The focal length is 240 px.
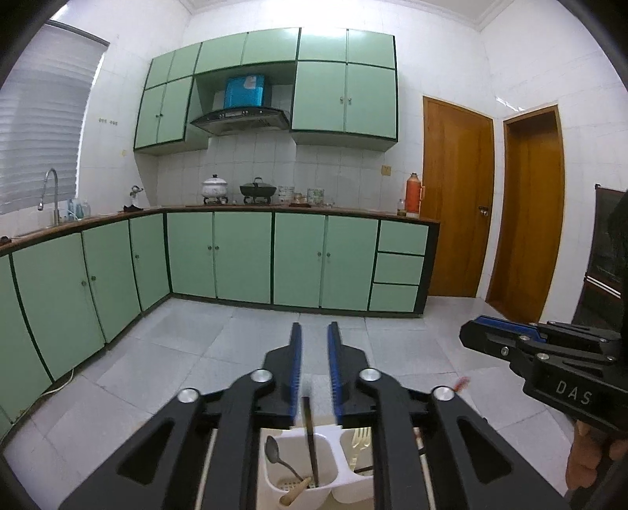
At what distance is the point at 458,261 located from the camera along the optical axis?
2123mm

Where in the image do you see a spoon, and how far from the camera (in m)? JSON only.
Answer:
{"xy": [274, 450], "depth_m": 0.188}

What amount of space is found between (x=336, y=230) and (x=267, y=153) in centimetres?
102.9

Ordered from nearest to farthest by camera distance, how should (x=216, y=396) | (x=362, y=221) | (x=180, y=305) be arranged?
(x=216, y=396)
(x=362, y=221)
(x=180, y=305)

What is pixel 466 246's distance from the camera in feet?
6.79

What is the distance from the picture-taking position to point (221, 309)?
176.1 centimetres

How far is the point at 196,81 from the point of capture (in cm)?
143.9

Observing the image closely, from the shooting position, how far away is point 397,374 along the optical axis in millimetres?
1153

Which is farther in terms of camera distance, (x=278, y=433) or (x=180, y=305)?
(x=180, y=305)

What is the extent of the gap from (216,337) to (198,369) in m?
0.32

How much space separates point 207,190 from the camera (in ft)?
5.80

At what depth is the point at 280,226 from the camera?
163.3 centimetres

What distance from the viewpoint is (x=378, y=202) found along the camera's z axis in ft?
6.70

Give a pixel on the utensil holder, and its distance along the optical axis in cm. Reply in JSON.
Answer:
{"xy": [337, 462], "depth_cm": 18.1}

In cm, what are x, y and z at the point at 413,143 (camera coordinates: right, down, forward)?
(91.4, -112.2, 184.8)

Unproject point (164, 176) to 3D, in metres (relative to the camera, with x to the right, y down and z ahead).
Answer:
(-1.590, -0.961, 2.074)

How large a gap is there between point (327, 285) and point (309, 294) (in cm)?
15.6

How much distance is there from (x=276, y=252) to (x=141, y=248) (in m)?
1.02

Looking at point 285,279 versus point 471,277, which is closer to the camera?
point 285,279

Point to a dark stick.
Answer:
[309,439]
